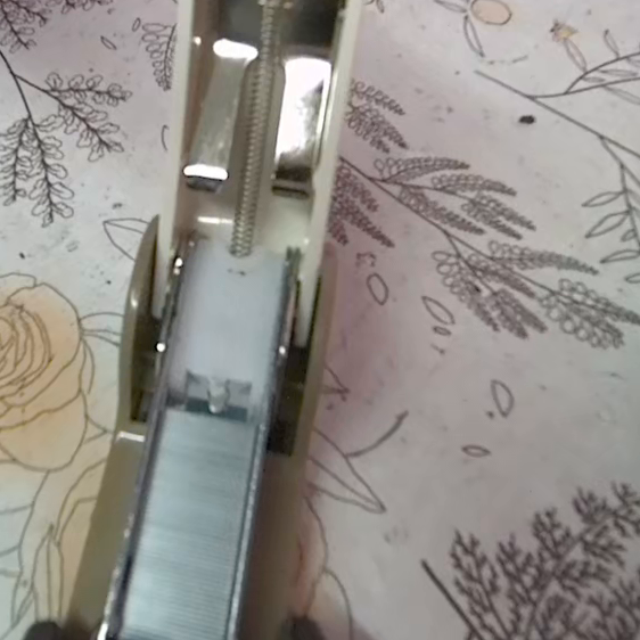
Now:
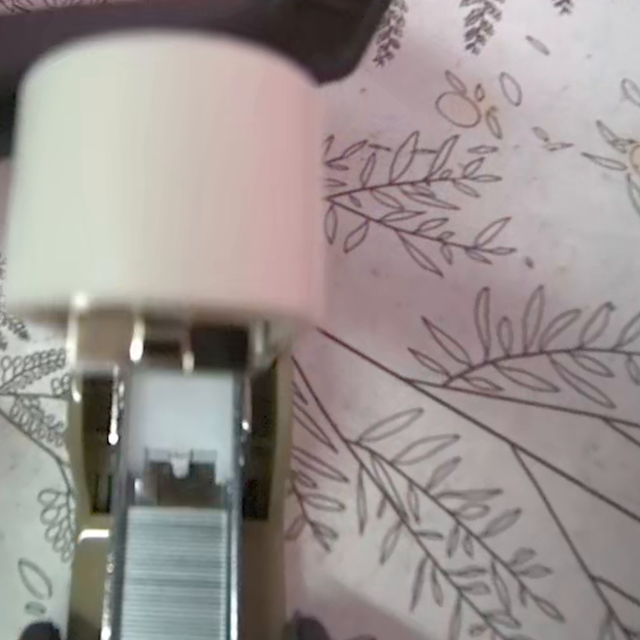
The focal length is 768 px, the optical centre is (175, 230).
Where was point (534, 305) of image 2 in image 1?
out of view
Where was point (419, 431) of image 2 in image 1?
out of view
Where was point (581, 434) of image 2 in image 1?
out of view
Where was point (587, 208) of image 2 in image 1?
out of view
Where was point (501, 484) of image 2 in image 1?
out of view
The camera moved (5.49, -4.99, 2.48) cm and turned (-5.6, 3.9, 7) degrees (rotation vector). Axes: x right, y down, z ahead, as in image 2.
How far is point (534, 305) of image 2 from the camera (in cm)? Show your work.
In image 1: out of view, so can't triangulate
Depth ≈ 12.2 cm
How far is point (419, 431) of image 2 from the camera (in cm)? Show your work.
In image 1: out of view, so can't triangulate
Depth ≈ 11.3 cm
